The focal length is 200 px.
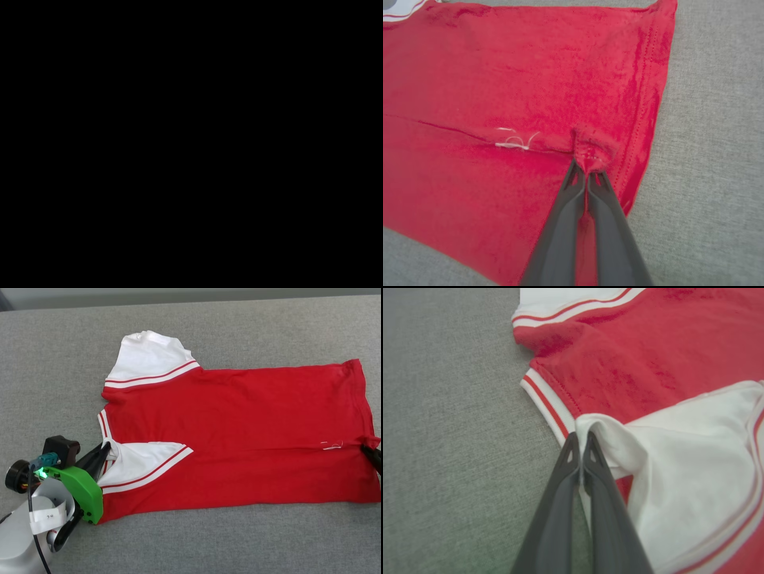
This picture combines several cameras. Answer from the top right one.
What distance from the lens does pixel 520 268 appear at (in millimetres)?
120

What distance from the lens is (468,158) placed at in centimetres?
15.2

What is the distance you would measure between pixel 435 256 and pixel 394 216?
4.9 cm

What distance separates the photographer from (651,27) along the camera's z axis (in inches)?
5.89

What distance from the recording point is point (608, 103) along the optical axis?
0.145m

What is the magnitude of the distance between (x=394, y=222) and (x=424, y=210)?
3.1cm

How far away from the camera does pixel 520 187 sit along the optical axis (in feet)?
0.449

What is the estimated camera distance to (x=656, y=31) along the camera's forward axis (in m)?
0.148

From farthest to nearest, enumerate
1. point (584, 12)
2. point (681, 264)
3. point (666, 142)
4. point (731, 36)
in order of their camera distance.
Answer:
point (584, 12) → point (731, 36) → point (666, 142) → point (681, 264)

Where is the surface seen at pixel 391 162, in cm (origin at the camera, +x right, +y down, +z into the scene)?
(-15.5, 1.6, 16.4)

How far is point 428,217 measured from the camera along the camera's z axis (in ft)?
0.473

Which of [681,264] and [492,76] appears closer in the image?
[681,264]

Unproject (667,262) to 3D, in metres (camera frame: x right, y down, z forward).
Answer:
(0.053, 0.068, 0.107)

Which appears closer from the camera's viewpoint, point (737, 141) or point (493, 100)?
point (737, 141)

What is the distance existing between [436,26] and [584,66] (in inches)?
8.05

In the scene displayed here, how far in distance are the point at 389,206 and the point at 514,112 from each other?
125mm

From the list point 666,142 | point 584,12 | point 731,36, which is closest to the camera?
point 666,142

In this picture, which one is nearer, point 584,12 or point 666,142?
point 666,142

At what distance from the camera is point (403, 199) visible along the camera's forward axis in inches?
5.98

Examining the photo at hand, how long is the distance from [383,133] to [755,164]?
29.6 cm

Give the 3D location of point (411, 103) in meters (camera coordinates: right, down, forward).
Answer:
(-0.159, -0.038, 0.190)

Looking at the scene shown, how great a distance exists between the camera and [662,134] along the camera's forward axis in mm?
132

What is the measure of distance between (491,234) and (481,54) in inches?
6.56
